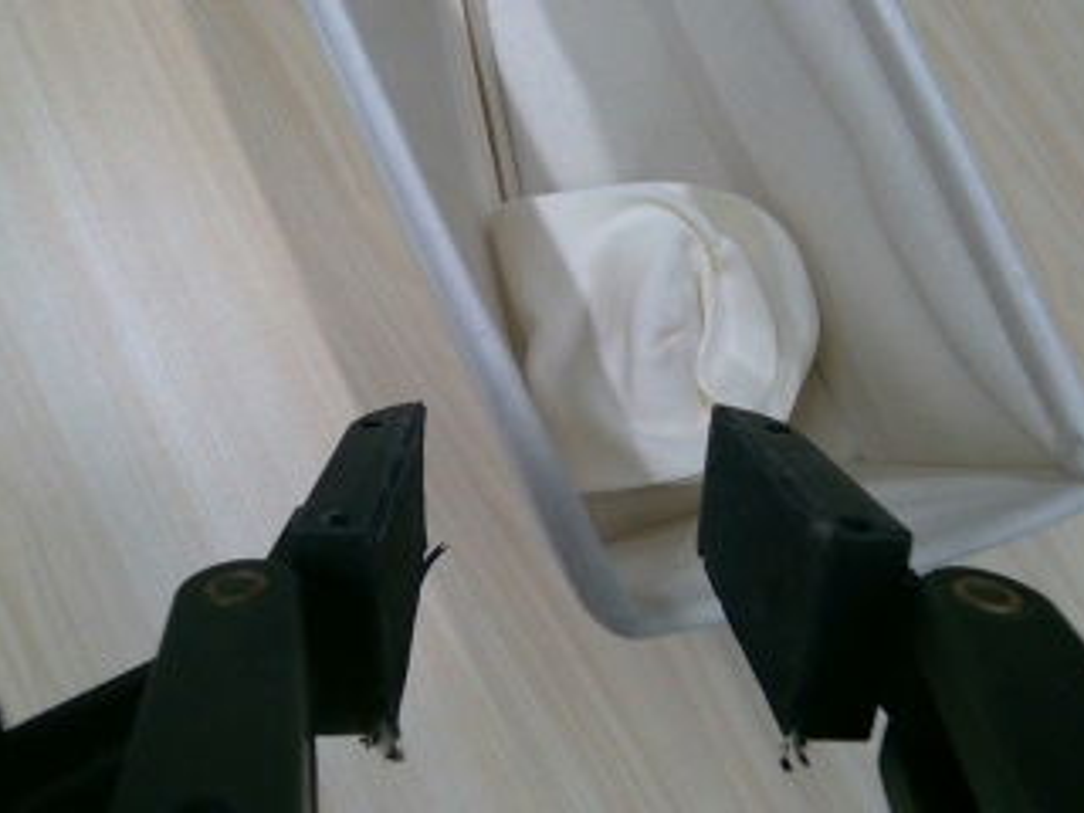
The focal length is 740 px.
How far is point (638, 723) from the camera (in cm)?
23.3
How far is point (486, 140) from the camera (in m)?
0.236
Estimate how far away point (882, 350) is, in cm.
18.9
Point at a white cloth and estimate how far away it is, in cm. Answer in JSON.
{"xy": [652, 269], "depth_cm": 19.1}
